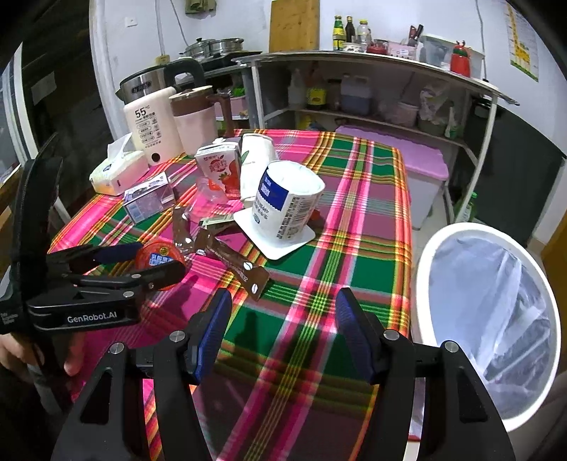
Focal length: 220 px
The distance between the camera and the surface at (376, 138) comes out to 0.856 meters.
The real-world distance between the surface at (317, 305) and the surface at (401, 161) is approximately 0.299 meters.
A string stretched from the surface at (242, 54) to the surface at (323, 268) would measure 1.196 meters.
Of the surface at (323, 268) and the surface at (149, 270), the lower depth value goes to the surface at (149, 270).
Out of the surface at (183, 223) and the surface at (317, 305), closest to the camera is the surface at (317, 305).
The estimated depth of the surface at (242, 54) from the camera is 0.821 meters.
